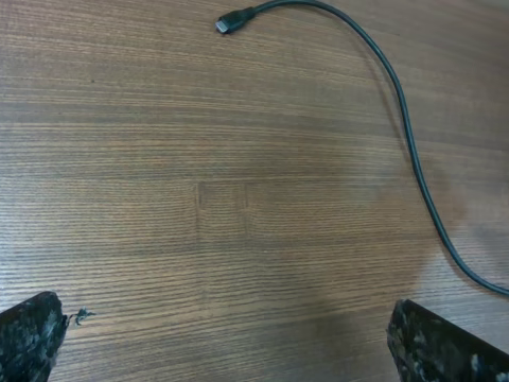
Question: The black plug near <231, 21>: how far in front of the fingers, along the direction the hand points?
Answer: 0.272 meters

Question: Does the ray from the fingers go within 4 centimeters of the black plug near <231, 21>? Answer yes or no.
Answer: no

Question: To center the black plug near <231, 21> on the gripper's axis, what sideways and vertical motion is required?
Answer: 0.001 meters right, then 0.074 meters up

